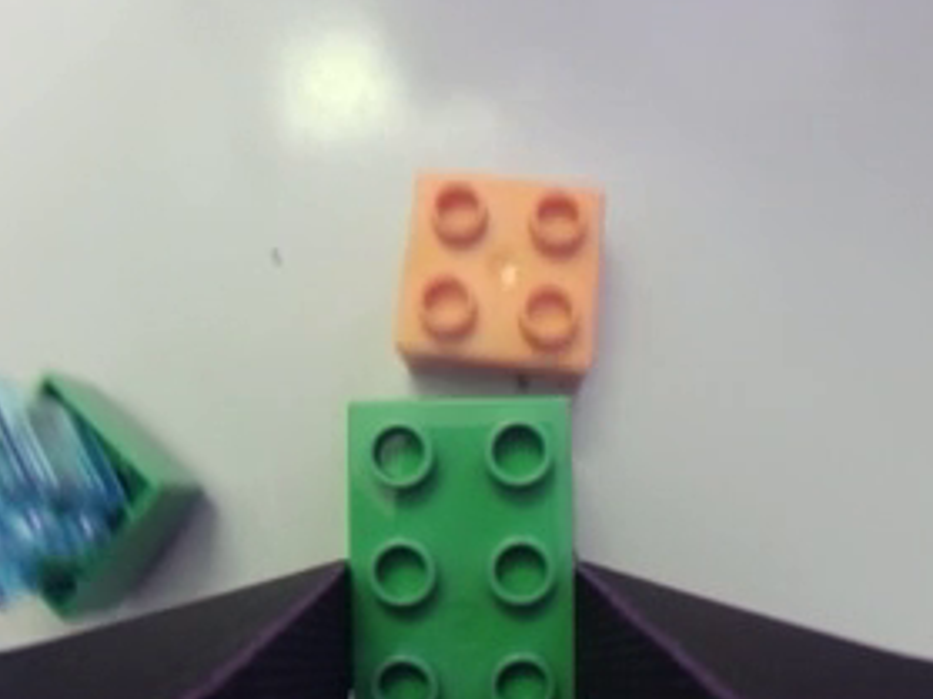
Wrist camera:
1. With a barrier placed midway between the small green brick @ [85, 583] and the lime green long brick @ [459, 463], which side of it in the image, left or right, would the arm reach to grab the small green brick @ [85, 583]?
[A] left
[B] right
A
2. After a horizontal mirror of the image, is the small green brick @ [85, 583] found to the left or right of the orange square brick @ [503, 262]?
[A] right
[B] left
A
